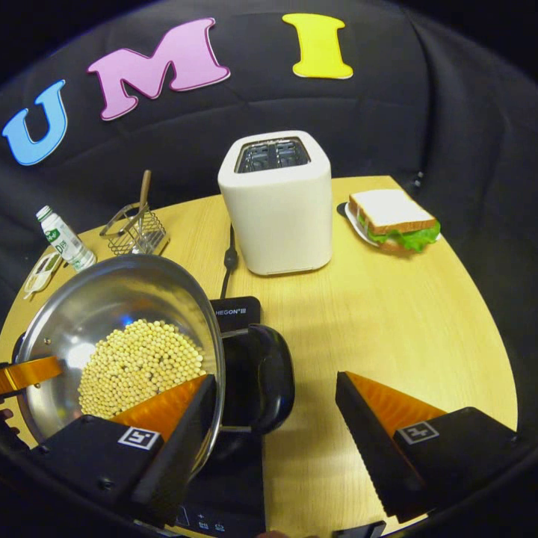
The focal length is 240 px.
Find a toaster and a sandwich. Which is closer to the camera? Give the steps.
Toaster: pixel (279, 205), depth ~ 23.9 cm
Sandwich: pixel (395, 217), depth ~ 31.4 cm
Comparison: 23.9 < 31.4
Answer: toaster
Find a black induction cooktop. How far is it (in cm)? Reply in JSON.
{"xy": [235, 314], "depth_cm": 24.6}
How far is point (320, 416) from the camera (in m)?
0.201
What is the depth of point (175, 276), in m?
0.190
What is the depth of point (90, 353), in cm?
21.5
